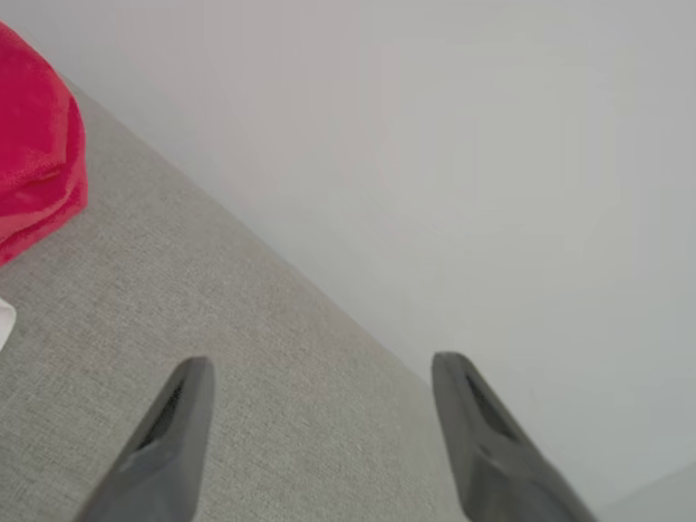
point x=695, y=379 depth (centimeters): 72
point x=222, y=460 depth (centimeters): 25
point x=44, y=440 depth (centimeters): 20
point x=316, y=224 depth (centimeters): 60
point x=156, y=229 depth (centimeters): 33
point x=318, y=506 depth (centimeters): 27
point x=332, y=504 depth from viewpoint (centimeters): 27
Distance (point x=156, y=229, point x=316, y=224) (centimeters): 29
